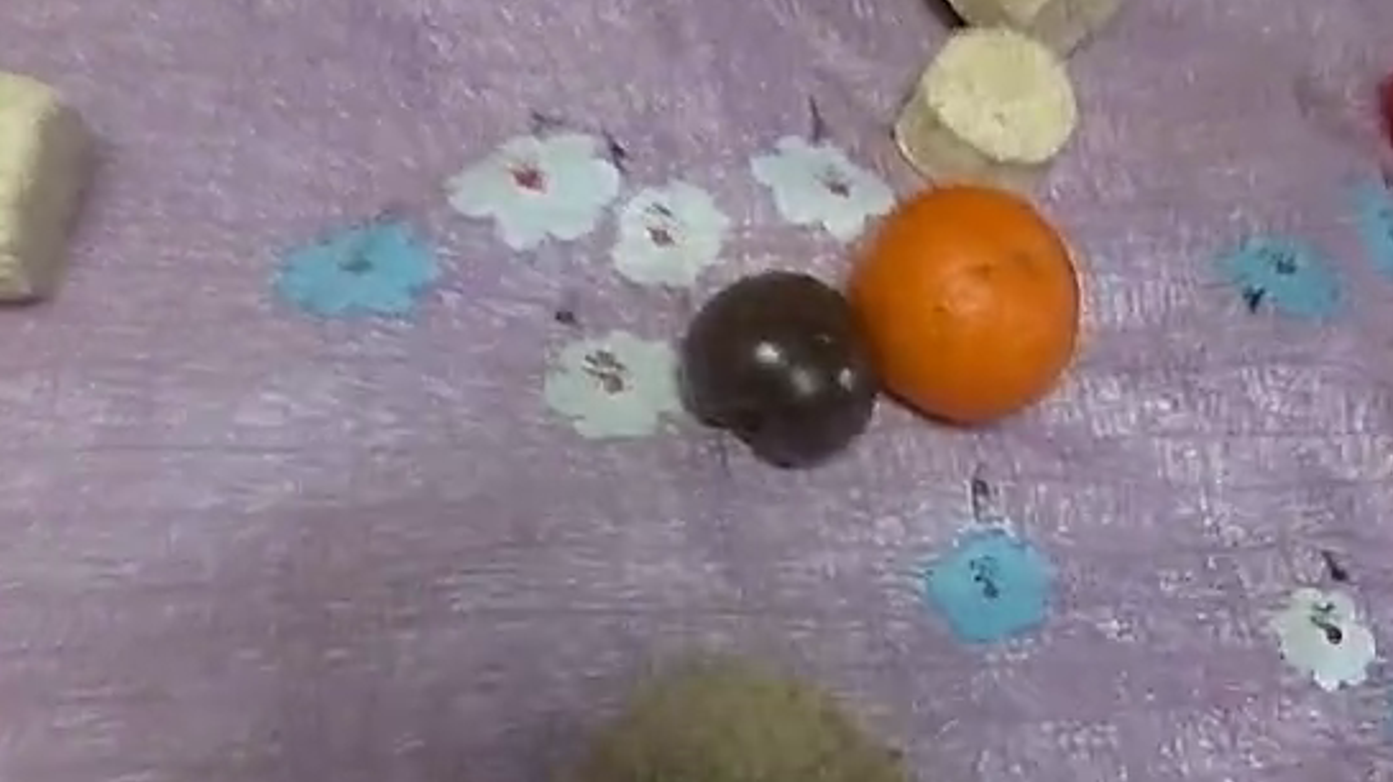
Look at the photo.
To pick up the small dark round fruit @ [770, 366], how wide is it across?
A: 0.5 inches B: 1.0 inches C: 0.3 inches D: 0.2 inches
B
